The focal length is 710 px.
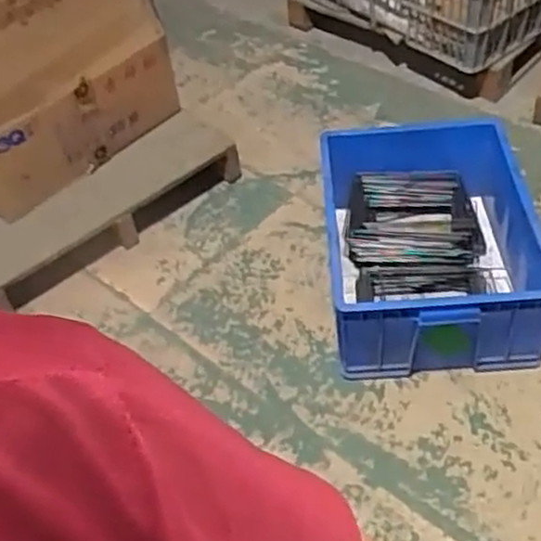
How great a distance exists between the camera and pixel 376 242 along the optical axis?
1.577 m

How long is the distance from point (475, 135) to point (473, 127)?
0.060ft

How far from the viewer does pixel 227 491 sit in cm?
26.0

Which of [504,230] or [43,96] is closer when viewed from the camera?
[43,96]

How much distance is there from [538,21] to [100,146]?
131.7cm

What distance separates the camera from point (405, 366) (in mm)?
1419

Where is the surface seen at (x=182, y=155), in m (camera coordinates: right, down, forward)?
(-0.228, -0.299, 1.850)

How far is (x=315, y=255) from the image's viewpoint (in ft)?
5.434

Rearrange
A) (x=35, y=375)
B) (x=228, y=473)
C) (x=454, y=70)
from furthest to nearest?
(x=454, y=70), (x=228, y=473), (x=35, y=375)

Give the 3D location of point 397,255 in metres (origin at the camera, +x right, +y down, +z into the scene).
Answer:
(0.281, -0.033, 1.567)

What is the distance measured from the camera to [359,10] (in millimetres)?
2175

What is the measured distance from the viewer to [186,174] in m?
1.861

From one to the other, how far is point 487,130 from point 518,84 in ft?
1.791

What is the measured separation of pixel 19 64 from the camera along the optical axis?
143.4 cm

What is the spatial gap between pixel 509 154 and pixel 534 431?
2.041 feet

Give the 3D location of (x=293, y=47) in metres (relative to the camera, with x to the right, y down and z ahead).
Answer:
(0.075, -0.721, 2.280)

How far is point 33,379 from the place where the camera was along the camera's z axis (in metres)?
0.208

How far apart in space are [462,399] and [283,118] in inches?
38.69

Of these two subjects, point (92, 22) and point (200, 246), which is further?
point (200, 246)

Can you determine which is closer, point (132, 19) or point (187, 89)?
point (132, 19)

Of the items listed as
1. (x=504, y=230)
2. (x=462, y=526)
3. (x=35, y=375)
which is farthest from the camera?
(x=504, y=230)

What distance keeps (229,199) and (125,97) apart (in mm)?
358

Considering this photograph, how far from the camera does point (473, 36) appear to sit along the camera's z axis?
187.3cm
